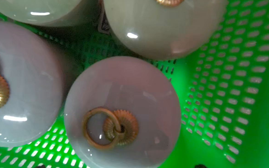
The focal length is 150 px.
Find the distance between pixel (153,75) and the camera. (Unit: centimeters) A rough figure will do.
Its depth is about 11 cm.

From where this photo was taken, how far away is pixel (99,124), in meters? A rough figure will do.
Pixel (99,124) sits about 0.10 m away.

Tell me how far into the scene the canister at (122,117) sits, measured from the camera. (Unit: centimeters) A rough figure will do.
Approximately 10 cm.

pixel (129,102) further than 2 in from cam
Yes.

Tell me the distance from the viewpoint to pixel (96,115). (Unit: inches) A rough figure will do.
Close to 4 in.

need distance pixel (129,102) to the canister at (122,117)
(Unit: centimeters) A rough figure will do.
My estimate is 1 cm.

